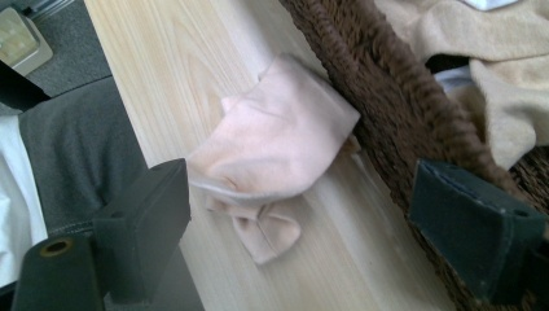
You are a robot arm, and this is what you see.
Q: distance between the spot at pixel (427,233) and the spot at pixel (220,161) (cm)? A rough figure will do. 13 centimetres
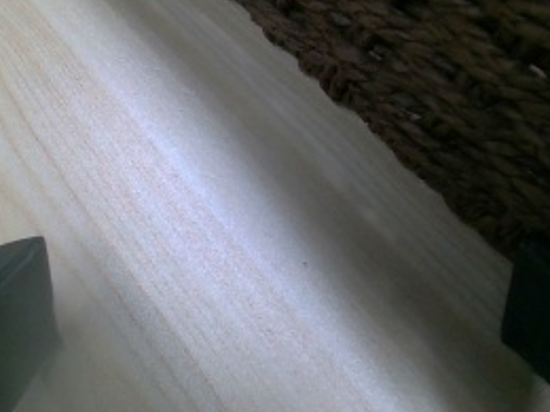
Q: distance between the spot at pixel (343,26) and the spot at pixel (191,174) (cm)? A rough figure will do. 5 centimetres
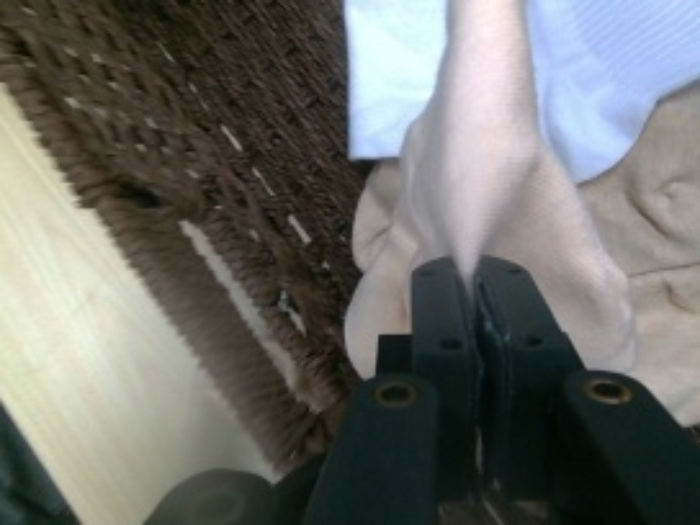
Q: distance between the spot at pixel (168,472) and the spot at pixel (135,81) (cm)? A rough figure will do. 17 centimetres
